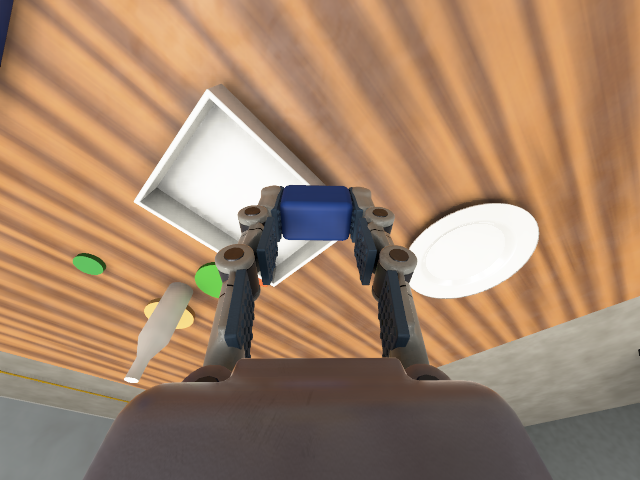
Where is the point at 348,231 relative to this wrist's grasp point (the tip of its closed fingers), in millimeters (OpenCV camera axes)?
(18, 8, 0)

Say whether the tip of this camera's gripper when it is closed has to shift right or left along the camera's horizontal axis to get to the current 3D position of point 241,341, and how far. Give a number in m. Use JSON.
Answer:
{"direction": "left", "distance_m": 0.022}

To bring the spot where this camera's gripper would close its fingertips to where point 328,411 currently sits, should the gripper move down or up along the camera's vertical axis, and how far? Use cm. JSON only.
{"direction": "down", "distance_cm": 4.3}

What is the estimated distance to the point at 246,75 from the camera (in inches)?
9.96

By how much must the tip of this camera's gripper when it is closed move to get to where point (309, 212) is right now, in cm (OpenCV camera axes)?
(-0.4, -0.2, -1.0)

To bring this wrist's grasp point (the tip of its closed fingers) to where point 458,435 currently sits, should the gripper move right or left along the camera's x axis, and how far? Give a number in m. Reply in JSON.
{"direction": "right", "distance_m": 0.025}

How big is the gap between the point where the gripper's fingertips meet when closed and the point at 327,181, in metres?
0.201

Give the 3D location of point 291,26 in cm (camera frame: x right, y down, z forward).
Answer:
(-2.7, -20.3, 23.0)

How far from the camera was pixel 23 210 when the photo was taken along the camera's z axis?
0.348 meters

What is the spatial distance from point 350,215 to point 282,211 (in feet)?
0.121

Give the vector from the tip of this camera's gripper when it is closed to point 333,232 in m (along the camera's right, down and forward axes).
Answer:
(0.010, 0.008, -0.001)

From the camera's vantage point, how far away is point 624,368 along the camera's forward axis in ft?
8.900

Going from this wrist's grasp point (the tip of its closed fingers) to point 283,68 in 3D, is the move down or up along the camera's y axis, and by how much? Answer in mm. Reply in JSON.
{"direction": "up", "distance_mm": 164}

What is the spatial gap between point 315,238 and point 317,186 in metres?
0.031

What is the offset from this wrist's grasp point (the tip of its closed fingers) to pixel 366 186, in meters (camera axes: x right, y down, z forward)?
(0.066, -0.061, 0.195)

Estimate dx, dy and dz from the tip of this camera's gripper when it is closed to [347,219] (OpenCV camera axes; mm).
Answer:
(17, 1, -7)

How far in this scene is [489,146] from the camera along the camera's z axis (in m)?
0.303

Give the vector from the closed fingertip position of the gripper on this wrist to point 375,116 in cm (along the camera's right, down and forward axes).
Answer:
(6.6, -13.0, 14.0)

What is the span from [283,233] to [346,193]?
4.3cm

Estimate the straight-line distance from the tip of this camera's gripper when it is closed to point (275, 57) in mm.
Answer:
205
